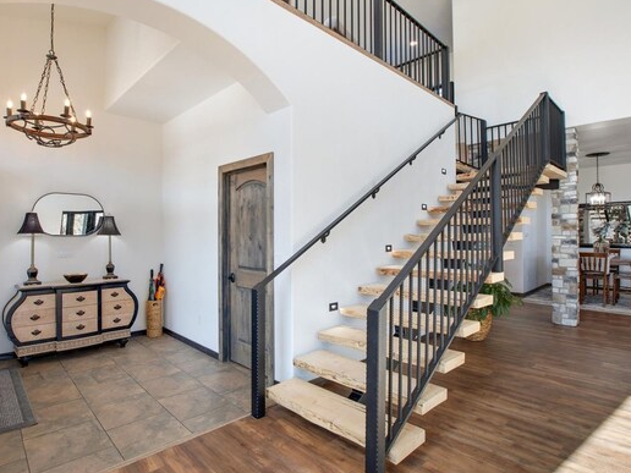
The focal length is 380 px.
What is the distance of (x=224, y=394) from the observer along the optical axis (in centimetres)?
329

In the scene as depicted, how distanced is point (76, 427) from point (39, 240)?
2.72 meters

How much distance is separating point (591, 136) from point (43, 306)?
8289 mm

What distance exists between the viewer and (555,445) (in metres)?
2.52

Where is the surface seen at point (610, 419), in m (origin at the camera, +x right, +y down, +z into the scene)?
(2.16, 1.34, 2.88)

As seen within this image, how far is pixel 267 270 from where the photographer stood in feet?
11.3

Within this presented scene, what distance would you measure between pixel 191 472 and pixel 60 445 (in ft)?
3.33

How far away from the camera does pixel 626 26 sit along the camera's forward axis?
5.34 m

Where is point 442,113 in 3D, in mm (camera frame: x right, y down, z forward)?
(1772, -1740, 5336)

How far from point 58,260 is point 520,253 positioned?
845cm

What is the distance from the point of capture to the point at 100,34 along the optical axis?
4.92 metres

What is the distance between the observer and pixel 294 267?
10.4 feet

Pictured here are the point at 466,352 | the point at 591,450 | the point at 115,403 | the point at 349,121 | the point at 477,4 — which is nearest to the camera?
the point at 591,450

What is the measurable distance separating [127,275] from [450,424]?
432 centimetres

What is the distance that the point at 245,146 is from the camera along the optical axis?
371 cm

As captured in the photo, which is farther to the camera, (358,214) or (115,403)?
(358,214)

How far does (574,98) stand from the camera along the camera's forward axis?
575 cm

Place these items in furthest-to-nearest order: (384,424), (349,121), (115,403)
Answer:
1. (349,121)
2. (115,403)
3. (384,424)

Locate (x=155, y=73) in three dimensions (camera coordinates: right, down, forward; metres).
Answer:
(-1.61, -1.64, 3.71)

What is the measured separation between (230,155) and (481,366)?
134 inches

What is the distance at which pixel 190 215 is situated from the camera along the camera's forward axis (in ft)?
15.5

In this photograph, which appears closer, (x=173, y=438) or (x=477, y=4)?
(x=173, y=438)

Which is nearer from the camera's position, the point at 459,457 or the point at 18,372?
the point at 459,457
